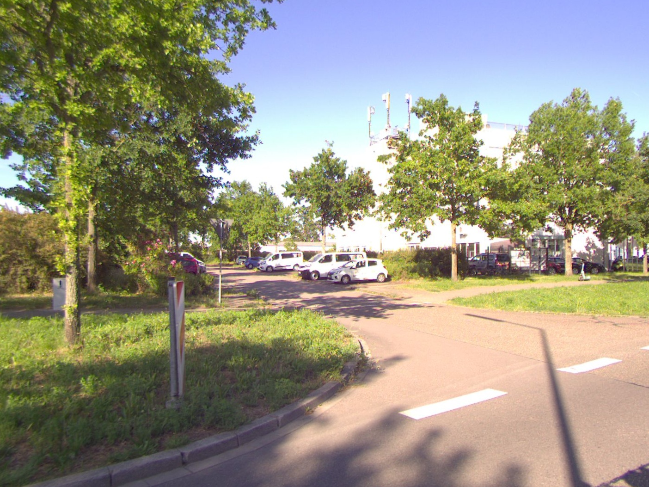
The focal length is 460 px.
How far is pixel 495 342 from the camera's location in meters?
8.20

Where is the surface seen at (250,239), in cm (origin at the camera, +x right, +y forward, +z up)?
(-1229, 7494, 64)

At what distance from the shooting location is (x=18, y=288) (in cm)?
1438

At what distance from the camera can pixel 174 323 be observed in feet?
29.2

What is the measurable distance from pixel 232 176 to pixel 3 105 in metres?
70.9

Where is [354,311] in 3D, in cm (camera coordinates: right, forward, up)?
(86, 1330, -191)

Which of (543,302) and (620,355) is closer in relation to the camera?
(620,355)

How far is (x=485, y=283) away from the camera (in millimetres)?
22968

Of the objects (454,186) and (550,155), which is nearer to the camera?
(454,186)

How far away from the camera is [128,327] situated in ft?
26.8

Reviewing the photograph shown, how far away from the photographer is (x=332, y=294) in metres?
18.8

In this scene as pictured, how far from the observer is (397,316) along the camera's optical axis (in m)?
12.1

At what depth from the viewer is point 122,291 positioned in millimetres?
15133

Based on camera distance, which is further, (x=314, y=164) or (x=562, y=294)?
(x=314, y=164)

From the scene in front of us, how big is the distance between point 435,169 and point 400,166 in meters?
1.82

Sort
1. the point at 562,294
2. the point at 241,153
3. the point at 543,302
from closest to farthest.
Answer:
the point at 543,302
the point at 241,153
the point at 562,294

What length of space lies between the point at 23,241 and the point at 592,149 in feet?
95.9

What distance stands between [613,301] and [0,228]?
19075 mm

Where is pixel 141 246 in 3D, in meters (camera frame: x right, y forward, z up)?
(-7.15, 17.54, -0.10)

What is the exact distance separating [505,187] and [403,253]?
13055 mm

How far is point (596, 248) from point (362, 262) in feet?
109

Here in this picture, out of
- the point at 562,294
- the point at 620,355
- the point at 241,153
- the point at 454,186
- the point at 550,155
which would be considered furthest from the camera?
the point at 550,155

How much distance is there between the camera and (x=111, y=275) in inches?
754
